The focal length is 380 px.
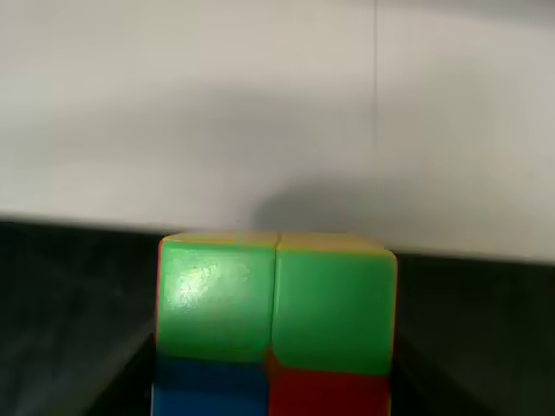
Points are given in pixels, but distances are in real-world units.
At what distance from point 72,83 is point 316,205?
0.136 m

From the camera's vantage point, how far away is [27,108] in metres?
0.181

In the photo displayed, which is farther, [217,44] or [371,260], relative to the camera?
[217,44]

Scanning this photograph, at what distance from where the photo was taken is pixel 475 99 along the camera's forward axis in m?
0.220

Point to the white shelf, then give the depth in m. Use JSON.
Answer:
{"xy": [365, 127], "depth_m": 0.204}

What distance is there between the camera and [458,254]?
0.197 metres

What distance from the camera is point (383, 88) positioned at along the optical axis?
0.212 meters

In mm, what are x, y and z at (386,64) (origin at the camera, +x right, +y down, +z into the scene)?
(62, -82, 217)

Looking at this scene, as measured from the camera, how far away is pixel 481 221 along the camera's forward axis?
199mm

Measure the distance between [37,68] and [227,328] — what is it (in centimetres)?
17.9

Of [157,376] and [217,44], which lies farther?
[217,44]

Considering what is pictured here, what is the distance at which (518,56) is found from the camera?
233mm

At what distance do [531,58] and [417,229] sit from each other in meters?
0.140

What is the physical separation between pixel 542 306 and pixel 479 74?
181 mm

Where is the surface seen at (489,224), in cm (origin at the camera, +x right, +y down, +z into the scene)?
(11.1, 0.9, 19.9)

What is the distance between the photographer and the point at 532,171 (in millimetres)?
212

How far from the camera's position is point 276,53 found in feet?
0.684

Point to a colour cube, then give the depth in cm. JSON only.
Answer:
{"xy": [275, 312], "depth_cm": 8.4}

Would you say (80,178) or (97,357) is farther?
(97,357)
